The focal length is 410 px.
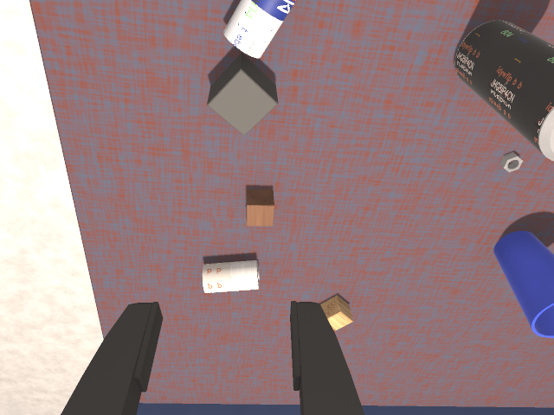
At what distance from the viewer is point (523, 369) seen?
26.11 inches

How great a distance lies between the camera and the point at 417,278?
0.511 metres

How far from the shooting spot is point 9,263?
1515mm

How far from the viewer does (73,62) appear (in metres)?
0.326

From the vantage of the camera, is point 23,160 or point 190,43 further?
point 23,160

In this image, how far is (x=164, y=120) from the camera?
36.1cm

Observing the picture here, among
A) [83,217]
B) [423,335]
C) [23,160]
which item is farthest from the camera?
[23,160]

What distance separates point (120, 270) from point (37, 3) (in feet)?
0.930

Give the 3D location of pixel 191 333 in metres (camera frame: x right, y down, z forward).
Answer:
(-0.116, 0.172, 0.556)

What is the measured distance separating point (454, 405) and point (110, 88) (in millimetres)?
753

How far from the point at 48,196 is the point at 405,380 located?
1.217 m

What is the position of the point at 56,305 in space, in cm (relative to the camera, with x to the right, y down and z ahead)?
(-90.5, 40.3, 167.5)

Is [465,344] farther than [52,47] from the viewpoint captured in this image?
Yes

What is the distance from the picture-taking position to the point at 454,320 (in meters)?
0.569

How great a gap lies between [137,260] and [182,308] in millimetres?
96

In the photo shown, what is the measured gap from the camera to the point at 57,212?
4.531 feet

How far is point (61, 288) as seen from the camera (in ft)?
5.291
